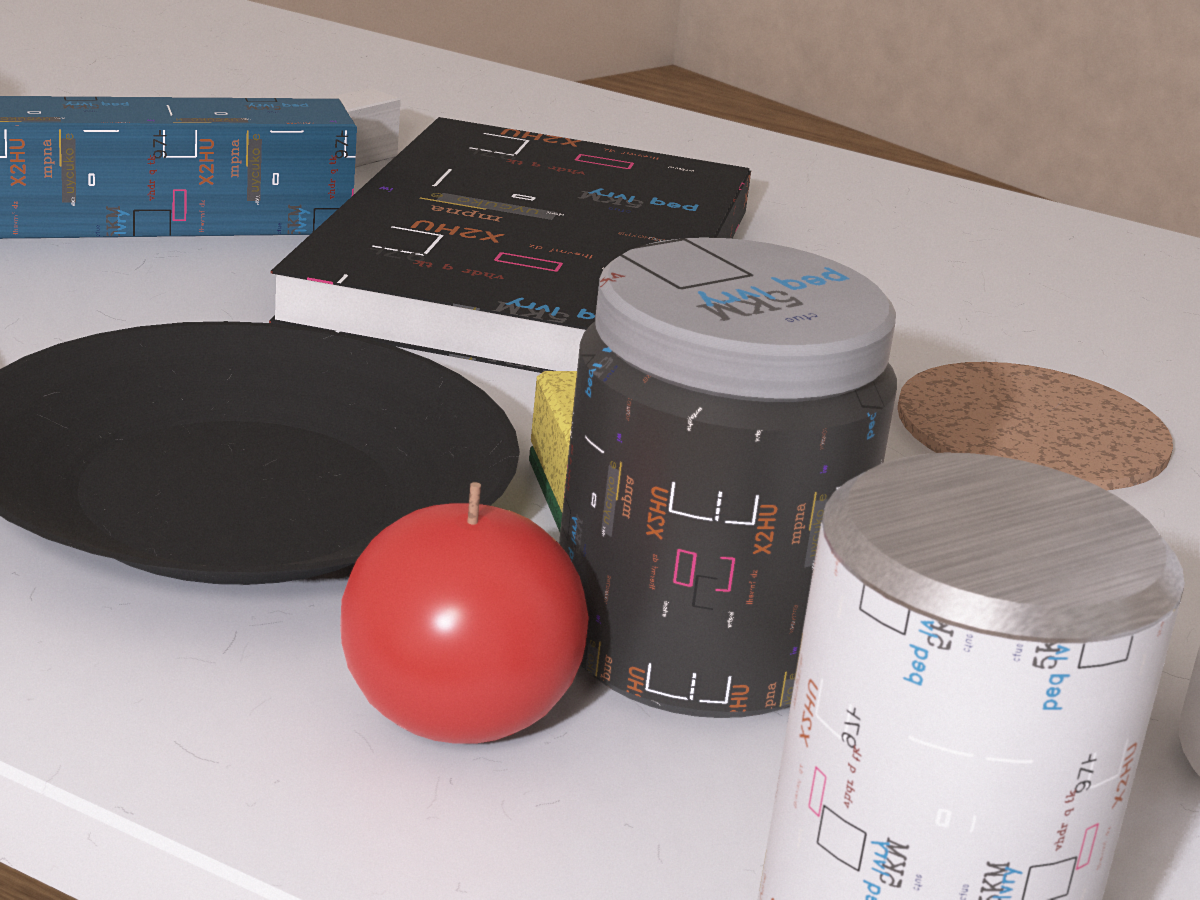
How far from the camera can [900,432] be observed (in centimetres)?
69.1

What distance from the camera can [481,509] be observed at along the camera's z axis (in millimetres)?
492

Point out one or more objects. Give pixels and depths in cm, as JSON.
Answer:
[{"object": "coaster", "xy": [1036, 421], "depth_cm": 70.1}, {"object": "plate", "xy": [239, 447], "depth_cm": 62.2}]

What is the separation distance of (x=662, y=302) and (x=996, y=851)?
0.589 ft

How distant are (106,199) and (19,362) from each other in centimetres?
17.1

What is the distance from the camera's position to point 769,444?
47.9 cm

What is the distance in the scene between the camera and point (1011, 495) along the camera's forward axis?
1.236 ft

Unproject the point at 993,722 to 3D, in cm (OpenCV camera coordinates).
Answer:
(6.8, 4.7, 34.6)

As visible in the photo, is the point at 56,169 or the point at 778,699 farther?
the point at 56,169

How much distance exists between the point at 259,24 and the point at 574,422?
0.635 meters

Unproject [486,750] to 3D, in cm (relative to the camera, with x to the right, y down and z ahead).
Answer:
(-2.8, 7.5, 49.7)

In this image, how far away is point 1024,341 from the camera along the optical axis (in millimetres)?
779

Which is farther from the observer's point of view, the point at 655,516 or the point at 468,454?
the point at 468,454

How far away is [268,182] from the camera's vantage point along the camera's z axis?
31.07 inches

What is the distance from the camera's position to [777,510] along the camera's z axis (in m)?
0.488

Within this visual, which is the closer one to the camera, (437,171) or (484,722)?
(484,722)

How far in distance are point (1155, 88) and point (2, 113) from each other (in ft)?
10.382

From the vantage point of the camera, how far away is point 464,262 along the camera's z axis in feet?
2.424
